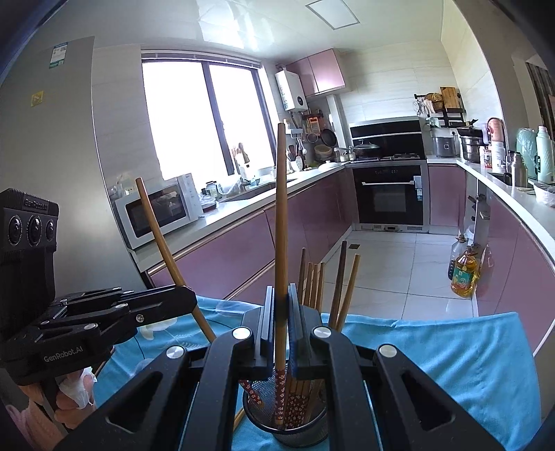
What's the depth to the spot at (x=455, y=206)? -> The camera is 61.6 inches from the spot at (x=455, y=206).
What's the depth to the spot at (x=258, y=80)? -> The camera is 77.9 inches from the spot at (x=258, y=80).
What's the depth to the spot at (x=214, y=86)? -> The camera is 62.4 inches from the spot at (x=214, y=86).
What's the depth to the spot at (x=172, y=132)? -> The camera is 52.5 inches from the spot at (x=172, y=132).
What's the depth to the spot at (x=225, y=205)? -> The camera is 51.6 inches from the spot at (x=225, y=205).
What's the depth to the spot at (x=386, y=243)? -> The camera is 77.7 inches from the spot at (x=386, y=243).
